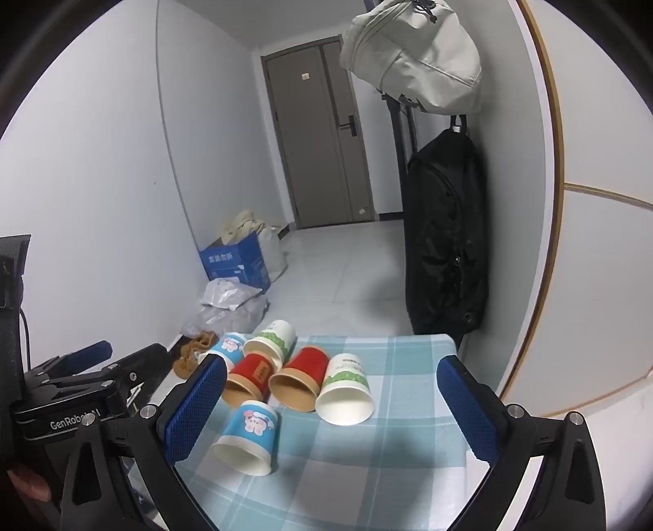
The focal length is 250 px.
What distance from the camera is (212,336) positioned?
1.040 metres

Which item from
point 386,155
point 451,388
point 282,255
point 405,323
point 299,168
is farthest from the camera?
point 299,168

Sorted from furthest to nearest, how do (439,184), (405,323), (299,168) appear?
1. (299,168)
2. (405,323)
3. (439,184)

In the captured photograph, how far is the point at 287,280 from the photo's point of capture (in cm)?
163.7

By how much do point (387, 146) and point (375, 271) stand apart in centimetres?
132.1

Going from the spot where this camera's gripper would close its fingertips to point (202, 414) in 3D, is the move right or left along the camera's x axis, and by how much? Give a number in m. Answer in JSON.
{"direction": "left", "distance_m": 0.051}

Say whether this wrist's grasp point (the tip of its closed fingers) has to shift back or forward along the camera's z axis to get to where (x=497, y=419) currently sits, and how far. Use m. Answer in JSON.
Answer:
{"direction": "back", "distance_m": 0.069}

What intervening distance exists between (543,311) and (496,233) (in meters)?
0.169

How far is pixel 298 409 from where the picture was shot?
0.320m

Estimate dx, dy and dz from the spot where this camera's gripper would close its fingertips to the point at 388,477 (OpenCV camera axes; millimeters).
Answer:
(60, 176, 83)

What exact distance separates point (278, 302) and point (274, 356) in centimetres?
106.5

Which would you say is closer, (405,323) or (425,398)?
(425,398)

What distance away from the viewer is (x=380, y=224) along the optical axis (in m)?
2.336

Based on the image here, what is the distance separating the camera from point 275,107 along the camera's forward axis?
6.661 feet

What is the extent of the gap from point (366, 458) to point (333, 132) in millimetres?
2466

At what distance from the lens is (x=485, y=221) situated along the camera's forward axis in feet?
1.290

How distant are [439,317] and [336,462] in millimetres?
346

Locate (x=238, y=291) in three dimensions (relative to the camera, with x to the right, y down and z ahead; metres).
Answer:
(-0.494, 0.044, 1.255)

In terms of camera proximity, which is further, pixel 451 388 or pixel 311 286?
pixel 311 286

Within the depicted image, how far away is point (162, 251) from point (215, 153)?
2.727 feet

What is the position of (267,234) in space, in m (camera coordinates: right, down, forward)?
(-0.413, -0.305, 1.524)

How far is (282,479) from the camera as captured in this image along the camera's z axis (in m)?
0.227

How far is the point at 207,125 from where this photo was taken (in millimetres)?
1317

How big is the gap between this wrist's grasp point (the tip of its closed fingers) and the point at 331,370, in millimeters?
196

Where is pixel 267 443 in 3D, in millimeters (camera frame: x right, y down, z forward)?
(-74, 181, 238)

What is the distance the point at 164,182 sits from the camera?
1.034m

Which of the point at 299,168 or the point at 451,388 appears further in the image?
the point at 299,168
